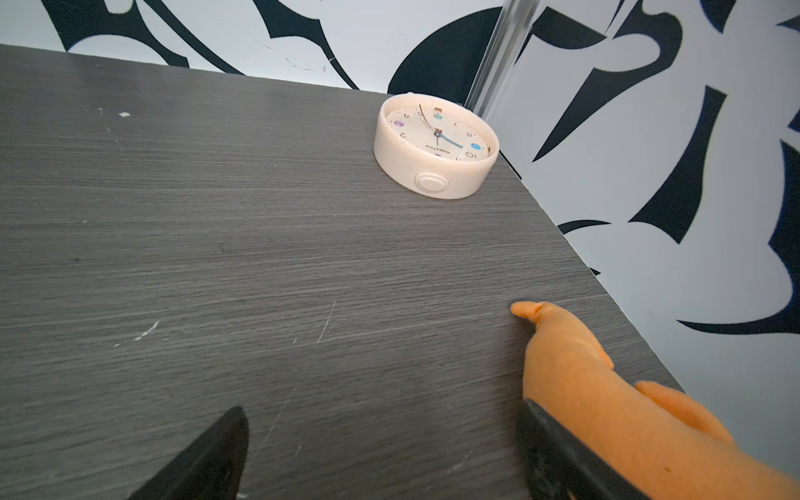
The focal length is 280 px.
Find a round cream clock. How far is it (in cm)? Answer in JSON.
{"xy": [437, 148], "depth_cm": 27.3}
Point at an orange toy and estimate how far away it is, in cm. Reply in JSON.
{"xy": [646, 428], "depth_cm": 11.2}
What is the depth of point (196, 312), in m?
0.158
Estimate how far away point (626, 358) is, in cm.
20.8
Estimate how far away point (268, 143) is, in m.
0.277
